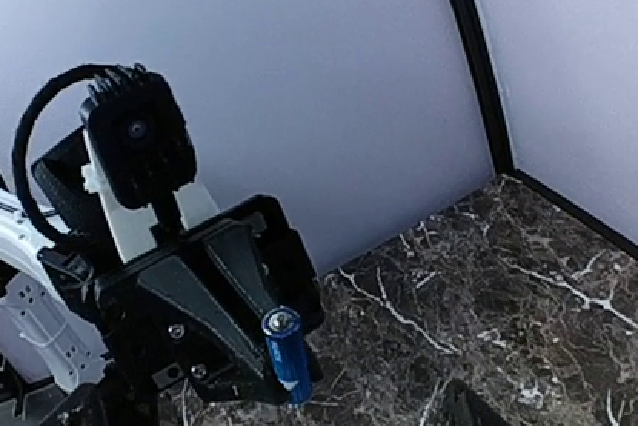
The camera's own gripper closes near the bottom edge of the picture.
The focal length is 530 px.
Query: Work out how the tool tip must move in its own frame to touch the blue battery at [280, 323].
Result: 0.003 metres to the right, 0.021 metres down, 0.046 metres forward
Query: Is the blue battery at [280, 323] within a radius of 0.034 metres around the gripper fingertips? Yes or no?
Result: No
